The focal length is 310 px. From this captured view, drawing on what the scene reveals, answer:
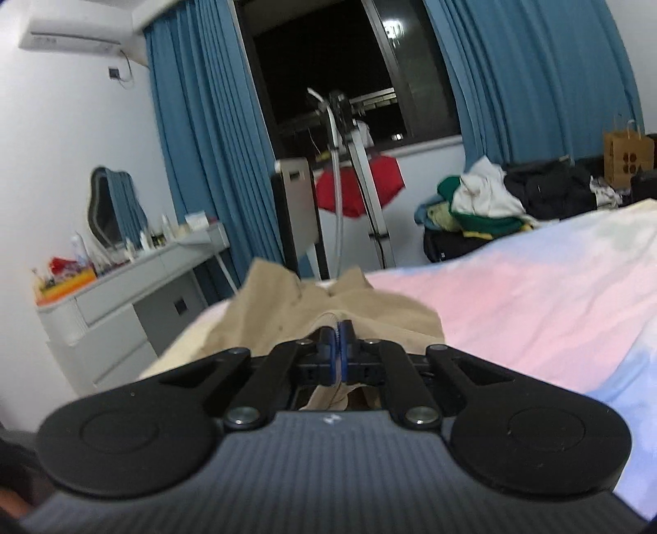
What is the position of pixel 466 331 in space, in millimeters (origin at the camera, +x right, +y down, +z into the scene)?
(157, 89, 327)

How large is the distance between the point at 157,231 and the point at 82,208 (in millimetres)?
564

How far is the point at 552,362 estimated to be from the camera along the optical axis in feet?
0.750

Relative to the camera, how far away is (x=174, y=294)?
171.5 centimetres

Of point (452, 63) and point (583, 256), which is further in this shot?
point (452, 63)

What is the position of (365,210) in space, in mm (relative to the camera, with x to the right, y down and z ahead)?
(142, -201, 1349)

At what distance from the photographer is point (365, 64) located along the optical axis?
5.272ft

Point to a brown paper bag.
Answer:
[626,158]

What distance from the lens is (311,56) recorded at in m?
1.698

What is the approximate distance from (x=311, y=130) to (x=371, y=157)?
76.3cm

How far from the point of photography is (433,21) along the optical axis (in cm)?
117.3

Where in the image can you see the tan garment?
(370, 312)

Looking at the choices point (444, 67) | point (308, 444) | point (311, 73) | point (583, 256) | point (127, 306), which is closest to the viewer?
point (308, 444)

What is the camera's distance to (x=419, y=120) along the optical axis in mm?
1588

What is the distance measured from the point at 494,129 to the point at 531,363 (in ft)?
4.767

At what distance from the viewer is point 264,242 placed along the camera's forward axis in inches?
72.17

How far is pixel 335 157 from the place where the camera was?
112.9 cm

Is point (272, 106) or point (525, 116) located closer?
point (525, 116)

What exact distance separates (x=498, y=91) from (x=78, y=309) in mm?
2144
